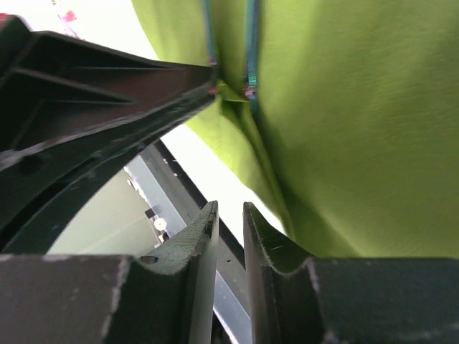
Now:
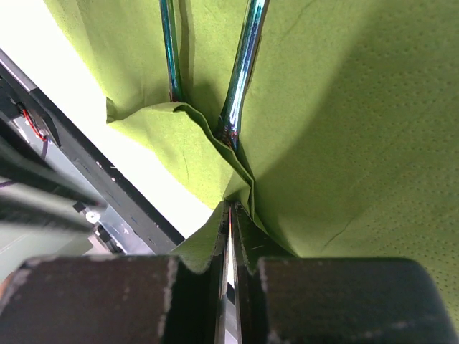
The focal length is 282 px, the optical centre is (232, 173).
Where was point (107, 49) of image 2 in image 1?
[170, 37]
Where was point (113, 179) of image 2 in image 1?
[175, 174]
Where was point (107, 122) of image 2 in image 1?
hidden
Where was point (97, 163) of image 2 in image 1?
[164, 159]
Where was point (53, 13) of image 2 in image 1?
[138, 17]
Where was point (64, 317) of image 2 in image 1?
on the gripper
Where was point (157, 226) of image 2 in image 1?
hidden
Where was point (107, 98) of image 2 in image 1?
hidden
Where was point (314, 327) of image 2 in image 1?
on the gripper
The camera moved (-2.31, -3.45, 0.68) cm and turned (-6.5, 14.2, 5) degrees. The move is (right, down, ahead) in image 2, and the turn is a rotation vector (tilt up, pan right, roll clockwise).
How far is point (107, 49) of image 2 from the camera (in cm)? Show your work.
In image 1: (170, 37)
Lens distortion: small
With the camera's turn undone = (170, 37) rotated by (6.5, -14.2, -5) degrees = (68, -11)
Disparity in y = -11 - 49 = -60 px
Pixels from centre = -11 - 173 = -184 px
Depth = (focal length * move down - pixels from centre * move ahead) / disparity = (282 * (-3.45) - (-184) * 0.68) / (-60) = (-972.9 - (-125.12)) / (-60) = -847.78 / (-60) = 14.1 cm
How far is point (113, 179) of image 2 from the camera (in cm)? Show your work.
In image 1: (175, 174)
Lens distortion: small
With the camera's turn undone = (175, 174) rotated by (6.5, -14.2, -5) degrees = (95, 149)
Disparity in y = 149 - 179 = -30 px
Pixels from centre = 149 - 173 = -24 px
Depth = (focal length * move down - pixels from centre * move ahead) / disparity = (282 * (-3.45) - (-24) * 0.68) / (-30) = (-972.9 - (-16.32)) / (-30) = -956.58 / (-30) = 31.9 cm
